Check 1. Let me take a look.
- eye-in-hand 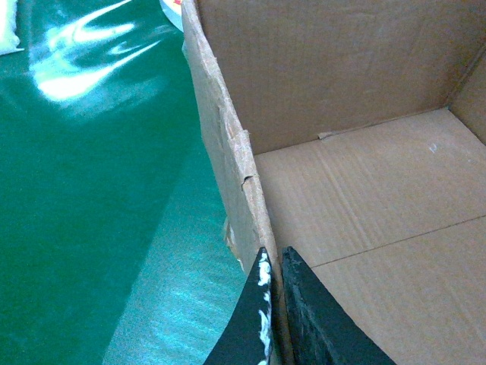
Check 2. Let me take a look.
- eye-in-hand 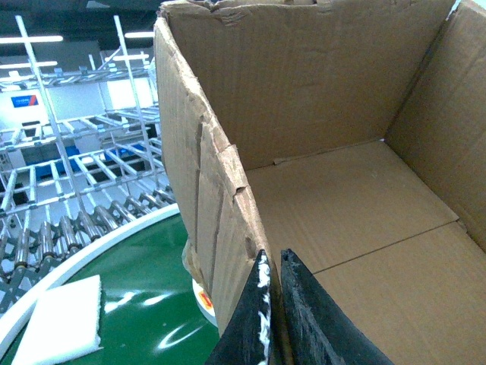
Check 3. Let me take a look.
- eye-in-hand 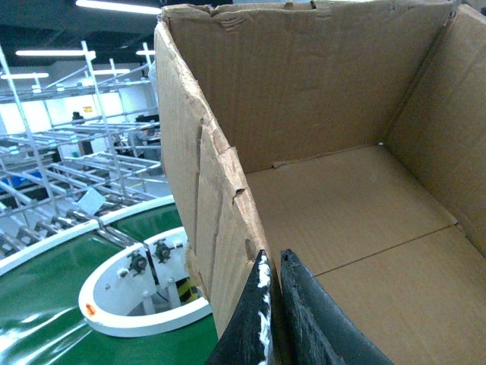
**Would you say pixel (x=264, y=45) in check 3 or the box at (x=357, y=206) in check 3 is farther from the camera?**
box at (x=357, y=206) in check 3

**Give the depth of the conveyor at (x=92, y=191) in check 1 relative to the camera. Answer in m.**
0.359

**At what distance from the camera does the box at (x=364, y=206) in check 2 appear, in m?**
0.354

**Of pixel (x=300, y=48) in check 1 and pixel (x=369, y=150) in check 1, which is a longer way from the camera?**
pixel (x=369, y=150) in check 1

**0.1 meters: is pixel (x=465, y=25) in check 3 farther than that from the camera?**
yes

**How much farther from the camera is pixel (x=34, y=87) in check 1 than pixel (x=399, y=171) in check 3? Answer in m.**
0.072

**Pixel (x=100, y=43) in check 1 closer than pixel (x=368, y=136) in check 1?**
no

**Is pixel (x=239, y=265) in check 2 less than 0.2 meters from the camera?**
yes

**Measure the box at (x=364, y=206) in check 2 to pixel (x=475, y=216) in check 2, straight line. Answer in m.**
0.118

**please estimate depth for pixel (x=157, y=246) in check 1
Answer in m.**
0.317

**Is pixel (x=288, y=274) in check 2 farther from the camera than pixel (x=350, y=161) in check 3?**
no

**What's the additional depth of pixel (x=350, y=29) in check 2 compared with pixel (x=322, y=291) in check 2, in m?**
0.194

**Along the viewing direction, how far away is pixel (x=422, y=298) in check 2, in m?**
0.289

